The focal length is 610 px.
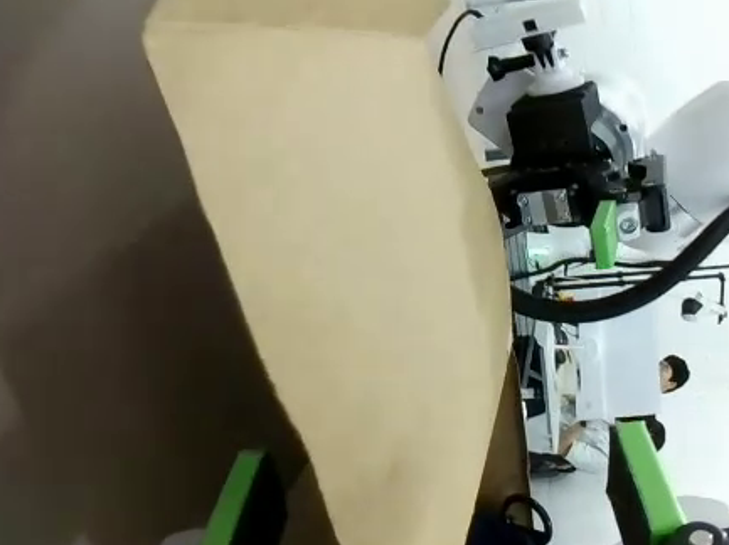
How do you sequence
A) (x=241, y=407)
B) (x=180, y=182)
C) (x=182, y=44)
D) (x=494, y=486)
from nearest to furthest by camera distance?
(x=182, y=44) < (x=180, y=182) < (x=241, y=407) < (x=494, y=486)

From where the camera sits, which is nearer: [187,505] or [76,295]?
[76,295]

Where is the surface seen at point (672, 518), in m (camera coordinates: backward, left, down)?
(-0.096, -0.056, 0.046)

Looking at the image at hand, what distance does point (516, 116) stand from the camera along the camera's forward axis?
371 millimetres

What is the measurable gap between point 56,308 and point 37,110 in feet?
0.168

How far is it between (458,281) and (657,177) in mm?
170

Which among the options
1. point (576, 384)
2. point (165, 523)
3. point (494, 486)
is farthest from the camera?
point (576, 384)

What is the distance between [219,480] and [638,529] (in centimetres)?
15.0

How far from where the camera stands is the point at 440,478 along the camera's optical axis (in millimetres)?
174

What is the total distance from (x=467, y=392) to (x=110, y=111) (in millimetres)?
151

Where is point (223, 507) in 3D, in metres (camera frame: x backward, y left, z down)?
(-0.122, 0.031, 0.050)

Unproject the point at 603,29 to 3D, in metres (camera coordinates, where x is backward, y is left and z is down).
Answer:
(-3.369, -1.442, -1.517)

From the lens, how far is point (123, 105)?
0.172 meters

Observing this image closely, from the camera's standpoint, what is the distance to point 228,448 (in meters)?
0.215

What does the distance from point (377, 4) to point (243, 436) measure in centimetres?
16.1

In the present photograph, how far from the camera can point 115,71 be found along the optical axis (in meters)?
0.168

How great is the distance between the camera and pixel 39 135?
5.56 inches

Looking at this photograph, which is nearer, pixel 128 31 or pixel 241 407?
pixel 128 31

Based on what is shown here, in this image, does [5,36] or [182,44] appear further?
[5,36]

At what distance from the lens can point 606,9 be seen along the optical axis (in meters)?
3.316

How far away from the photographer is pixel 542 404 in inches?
99.82

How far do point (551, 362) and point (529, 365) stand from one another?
0.160 metres

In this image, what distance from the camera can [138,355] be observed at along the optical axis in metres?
0.175
